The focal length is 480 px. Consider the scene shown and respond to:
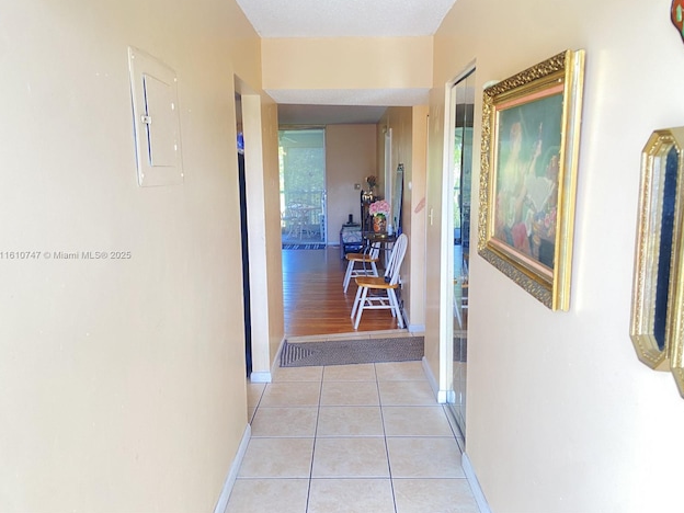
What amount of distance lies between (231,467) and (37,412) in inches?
62.4

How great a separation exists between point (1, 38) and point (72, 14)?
23cm

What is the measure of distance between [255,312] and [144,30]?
225 centimetres

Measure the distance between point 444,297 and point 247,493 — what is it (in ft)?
4.94

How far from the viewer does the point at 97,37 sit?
101cm

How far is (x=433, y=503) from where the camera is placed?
209cm

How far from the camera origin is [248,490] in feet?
7.18

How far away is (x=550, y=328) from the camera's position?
4.18 ft

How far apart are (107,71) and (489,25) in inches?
53.5

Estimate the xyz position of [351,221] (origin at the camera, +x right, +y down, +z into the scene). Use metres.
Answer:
(0.18, -0.66, 9.13)

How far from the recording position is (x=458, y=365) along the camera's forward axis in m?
2.74

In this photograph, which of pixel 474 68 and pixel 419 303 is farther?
pixel 419 303

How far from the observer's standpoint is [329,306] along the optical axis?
5153mm

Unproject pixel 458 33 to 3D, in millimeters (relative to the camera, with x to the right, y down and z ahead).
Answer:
(551, -1052, 2266)

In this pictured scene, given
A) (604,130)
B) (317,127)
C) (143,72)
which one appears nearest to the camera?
(604,130)

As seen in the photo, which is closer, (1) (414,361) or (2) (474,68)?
(2) (474,68)

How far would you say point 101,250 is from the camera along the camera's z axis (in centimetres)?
103

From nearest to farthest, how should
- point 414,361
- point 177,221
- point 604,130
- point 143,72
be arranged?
1. point 604,130
2. point 143,72
3. point 177,221
4. point 414,361

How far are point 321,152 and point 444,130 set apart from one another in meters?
6.82

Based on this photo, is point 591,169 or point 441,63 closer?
point 591,169

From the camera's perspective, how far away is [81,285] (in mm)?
940

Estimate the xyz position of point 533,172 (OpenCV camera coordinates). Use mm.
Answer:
(527, -231, 1324)

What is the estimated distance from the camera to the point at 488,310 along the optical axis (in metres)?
1.86
